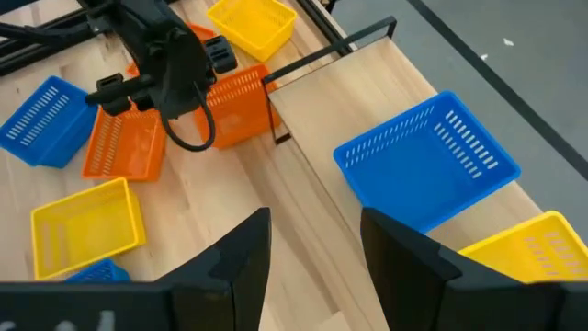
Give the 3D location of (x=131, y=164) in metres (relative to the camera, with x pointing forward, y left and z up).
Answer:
(0.545, 0.291, 0.007)

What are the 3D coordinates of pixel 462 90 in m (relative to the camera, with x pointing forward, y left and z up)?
(1.484, -0.856, 0.385)

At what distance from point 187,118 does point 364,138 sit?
0.385 metres

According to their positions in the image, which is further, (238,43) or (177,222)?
(238,43)

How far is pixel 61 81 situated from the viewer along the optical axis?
55.8 cm

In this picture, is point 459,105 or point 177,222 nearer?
point 459,105

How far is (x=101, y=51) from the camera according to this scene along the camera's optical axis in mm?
651

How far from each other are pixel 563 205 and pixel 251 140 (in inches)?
57.01

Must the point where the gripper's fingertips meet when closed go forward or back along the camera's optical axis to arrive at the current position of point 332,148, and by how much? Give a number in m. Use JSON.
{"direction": "forward", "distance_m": 0.267}

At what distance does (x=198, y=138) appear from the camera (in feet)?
1.836

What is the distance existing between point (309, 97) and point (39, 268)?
1.516ft

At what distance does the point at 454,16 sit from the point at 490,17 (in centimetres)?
19.0

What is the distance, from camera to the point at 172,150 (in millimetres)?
554

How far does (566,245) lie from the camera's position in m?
0.287

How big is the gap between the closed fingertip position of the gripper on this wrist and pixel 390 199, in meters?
0.253

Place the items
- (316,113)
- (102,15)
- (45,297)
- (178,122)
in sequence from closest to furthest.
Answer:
1. (45,297)
2. (102,15)
3. (316,113)
4. (178,122)

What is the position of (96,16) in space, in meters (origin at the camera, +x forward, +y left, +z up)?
(0.268, 0.176, 0.137)

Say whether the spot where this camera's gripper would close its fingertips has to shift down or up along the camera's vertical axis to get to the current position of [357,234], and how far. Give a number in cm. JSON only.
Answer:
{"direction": "down", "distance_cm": 5.7}

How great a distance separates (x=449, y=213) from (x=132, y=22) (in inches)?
13.34

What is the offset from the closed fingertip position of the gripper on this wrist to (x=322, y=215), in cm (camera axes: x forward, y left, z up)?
(38.8, -4.1, -6.0)

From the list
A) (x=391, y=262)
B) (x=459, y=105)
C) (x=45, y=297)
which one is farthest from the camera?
(x=459, y=105)

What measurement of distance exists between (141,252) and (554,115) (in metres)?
1.808

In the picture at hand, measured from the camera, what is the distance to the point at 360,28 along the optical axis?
65.04 inches

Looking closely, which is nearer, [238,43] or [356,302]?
[356,302]

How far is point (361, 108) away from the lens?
39.3 cm

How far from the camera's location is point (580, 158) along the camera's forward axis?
1339 mm

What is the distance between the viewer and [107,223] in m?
0.506
